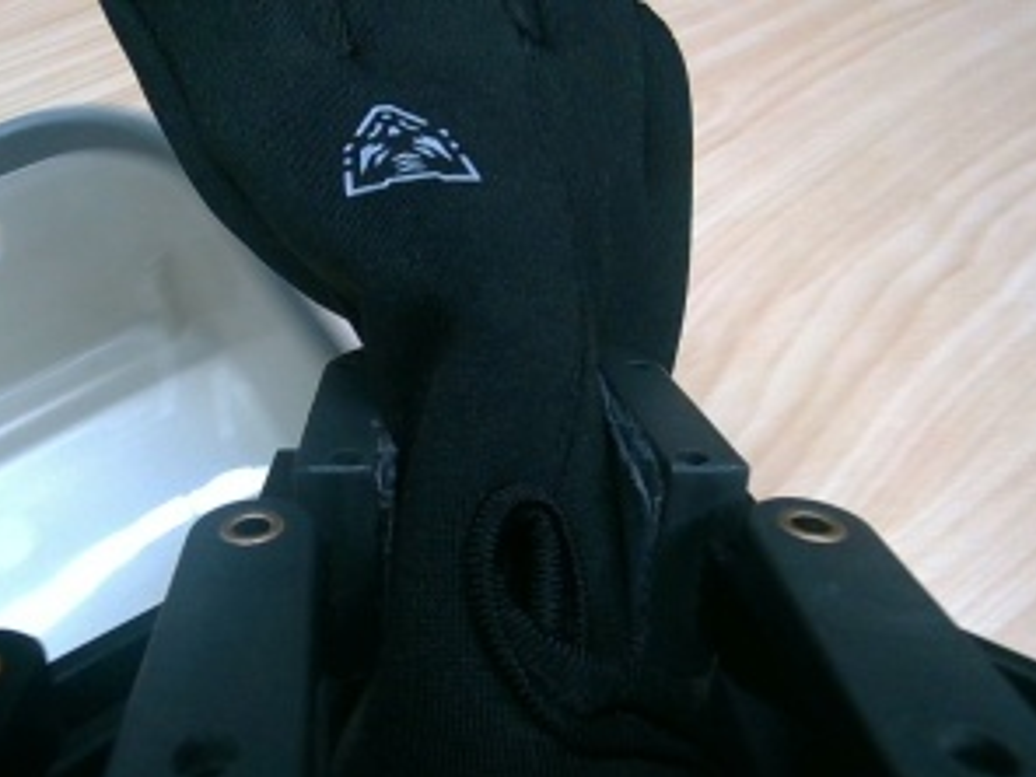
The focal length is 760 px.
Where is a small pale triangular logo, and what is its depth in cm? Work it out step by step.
Location: (400, 148)
Opposite edges: (344, 153), (455, 140)
Apparent size = √((455 - 344)² + (153 - 140)²) = 112 px
True size ≈ 1.5 cm
Distance from the camera = focal length · true size / apparent size = 760 · 1.5 / 112 = 10.2 cm
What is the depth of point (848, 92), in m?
0.358
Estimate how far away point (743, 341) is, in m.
0.288
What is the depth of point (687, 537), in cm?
8.3
